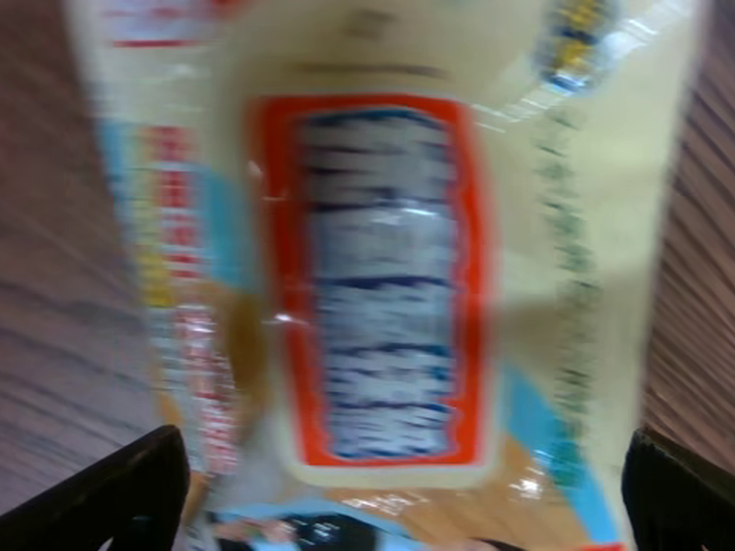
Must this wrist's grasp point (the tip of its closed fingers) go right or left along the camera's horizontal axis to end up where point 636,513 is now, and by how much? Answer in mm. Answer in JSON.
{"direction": "right", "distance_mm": 43}

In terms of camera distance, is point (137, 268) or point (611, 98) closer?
point (611, 98)

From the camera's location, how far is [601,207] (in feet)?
0.393

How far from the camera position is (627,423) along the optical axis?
0.467 feet

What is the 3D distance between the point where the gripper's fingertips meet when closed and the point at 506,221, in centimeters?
6.1

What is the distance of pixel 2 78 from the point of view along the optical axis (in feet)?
0.402

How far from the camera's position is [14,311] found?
14.4cm

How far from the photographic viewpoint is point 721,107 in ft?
0.370

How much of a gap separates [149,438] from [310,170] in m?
0.066

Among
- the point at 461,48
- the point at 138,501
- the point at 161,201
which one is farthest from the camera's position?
the point at 161,201

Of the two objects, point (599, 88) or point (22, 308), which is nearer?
point (599, 88)

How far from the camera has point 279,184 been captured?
120 mm

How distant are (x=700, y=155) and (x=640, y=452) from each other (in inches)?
3.02

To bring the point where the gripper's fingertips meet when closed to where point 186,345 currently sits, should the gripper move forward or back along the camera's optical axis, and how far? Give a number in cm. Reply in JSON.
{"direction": "forward", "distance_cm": 4.7}

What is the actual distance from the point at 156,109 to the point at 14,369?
90 mm

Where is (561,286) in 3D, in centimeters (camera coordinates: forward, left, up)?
(12.6, -5.0, -0.3)

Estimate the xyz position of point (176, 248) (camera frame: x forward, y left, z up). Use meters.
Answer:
(0.132, 0.049, 0.007)

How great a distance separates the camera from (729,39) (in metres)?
0.108

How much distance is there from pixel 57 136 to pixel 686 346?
0.175 metres

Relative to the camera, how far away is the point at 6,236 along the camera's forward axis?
0.136 m

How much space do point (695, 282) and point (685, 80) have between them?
53 mm

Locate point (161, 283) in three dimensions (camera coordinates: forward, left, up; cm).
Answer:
(13.7, 5.5, -0.2)

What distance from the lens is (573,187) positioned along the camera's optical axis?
118 mm

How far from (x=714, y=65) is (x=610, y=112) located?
2.7 centimetres

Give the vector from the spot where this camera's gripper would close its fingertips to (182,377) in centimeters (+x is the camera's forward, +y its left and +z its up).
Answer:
(5.1, 5.9, 0.5)

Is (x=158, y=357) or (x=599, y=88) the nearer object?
(x=599, y=88)

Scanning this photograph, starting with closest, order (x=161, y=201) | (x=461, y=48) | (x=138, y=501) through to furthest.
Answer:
(x=138, y=501) → (x=461, y=48) → (x=161, y=201)
